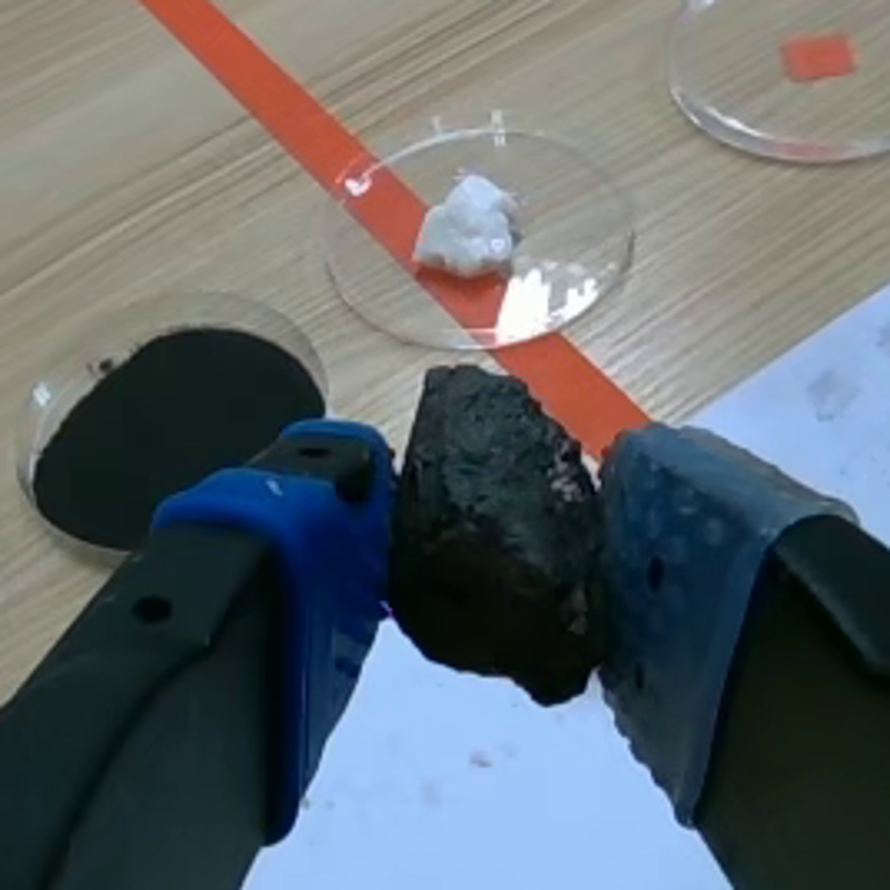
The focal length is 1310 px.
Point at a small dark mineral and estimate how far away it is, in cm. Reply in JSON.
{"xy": [493, 556], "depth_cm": 13.7}
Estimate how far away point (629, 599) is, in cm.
13.7
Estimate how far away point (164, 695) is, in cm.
9.3
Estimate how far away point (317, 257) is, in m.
0.384
